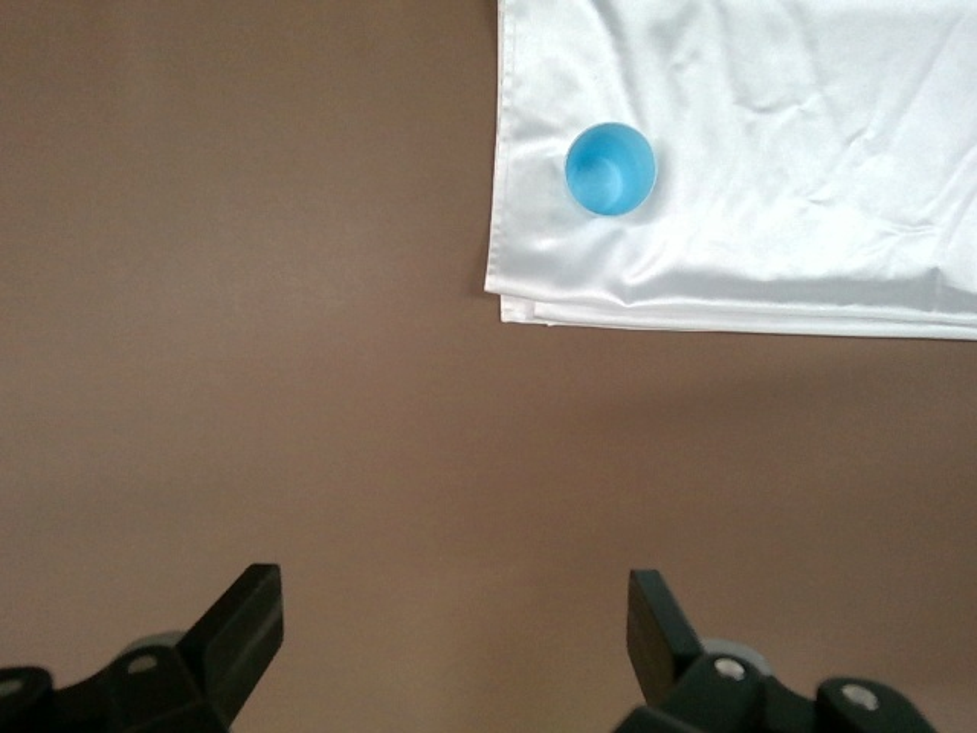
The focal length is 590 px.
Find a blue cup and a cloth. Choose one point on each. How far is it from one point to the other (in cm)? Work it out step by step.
Blue cup: at (612, 168), depth ≈ 53.3 cm
Cloth: at (809, 125), depth ≈ 55.6 cm
Difference across the image ≈ 19.8 cm
Depth difference = 55.6 − 53.3 = 2.3 cm
Distance = √(difference across the image² + depth difference²) = √(19.8² + 2.3²) = 19.9 cm
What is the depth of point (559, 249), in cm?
57.1
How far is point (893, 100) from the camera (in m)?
0.551
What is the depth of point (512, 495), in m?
0.615
